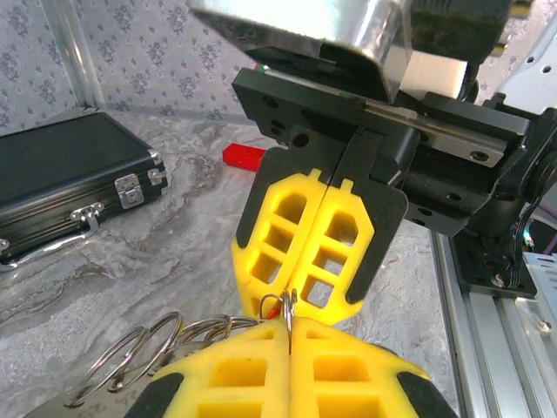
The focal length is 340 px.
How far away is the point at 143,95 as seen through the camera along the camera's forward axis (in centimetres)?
76.9

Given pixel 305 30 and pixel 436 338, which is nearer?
pixel 305 30

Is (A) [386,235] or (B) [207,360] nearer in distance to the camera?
(B) [207,360]

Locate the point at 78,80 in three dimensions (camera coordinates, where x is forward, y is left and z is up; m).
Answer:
(0.756, 0.457, 0.289)

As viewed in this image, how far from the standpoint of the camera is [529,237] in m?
0.409

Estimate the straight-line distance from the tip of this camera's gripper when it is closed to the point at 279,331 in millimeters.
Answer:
13

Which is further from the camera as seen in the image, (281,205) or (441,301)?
(441,301)

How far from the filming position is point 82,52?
72.9 cm

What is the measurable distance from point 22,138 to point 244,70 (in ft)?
1.537

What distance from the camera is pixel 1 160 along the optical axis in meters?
0.404

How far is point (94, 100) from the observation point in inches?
31.17

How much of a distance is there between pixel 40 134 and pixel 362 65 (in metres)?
0.528

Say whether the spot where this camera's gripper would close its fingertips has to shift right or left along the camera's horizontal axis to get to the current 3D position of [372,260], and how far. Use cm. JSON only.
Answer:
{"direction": "right", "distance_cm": 2.7}

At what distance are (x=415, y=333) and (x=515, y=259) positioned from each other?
0.478ft

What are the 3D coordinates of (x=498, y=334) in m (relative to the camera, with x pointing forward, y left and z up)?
(0.300, -0.191, -0.111)

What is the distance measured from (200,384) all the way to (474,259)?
371 mm

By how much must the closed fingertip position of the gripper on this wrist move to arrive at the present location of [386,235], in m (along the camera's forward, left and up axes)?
(0.015, -0.032, 0.027)

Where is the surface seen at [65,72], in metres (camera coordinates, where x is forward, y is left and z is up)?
(0.732, 0.471, 0.297)

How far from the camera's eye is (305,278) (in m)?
0.115

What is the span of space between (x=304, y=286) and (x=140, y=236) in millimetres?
333

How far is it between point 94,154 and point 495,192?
45.8cm

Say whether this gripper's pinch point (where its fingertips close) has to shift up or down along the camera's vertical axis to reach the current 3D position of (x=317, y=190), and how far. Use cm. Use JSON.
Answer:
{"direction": "up", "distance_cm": 4.2}

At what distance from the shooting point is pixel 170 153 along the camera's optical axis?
0.558 meters

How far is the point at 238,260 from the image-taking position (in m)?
0.125

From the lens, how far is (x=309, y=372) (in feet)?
0.212

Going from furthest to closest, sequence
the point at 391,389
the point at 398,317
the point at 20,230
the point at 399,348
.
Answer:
the point at 20,230
the point at 398,317
the point at 399,348
the point at 391,389

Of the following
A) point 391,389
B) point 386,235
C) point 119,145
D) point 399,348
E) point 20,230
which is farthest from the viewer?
point 119,145
